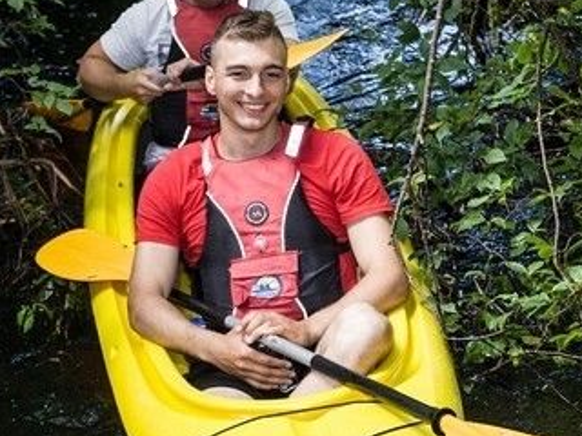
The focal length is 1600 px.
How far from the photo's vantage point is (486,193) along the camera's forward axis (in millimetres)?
4397

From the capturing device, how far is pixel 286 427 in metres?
3.81

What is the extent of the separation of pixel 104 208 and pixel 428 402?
1.66m

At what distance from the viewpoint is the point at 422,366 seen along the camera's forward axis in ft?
13.4

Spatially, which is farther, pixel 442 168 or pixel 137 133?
pixel 137 133

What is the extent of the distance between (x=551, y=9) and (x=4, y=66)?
311 centimetres

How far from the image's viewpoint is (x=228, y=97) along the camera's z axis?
4.32 m

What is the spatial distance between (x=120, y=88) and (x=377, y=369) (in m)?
1.90

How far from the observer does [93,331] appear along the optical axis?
5483 mm

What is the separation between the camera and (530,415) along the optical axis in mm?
4732

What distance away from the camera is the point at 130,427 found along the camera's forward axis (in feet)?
14.0

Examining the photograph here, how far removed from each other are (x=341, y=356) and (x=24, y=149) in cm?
186

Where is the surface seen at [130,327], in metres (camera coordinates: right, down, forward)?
(-0.45, 0.31, 4.50)

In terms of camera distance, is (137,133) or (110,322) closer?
(110,322)

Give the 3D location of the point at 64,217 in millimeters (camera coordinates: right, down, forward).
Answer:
(-773, -3, 5471)

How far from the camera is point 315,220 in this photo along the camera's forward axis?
440 centimetres

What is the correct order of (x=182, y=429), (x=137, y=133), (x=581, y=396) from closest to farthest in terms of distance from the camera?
(x=182, y=429) < (x=581, y=396) < (x=137, y=133)

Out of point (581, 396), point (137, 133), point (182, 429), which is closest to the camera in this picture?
point (182, 429)

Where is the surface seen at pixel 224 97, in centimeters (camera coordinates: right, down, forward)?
(-18, -32, 433)

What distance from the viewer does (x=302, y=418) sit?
12.6 ft

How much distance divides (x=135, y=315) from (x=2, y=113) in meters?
1.70

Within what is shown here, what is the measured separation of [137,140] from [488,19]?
1457mm

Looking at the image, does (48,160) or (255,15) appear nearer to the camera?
(255,15)
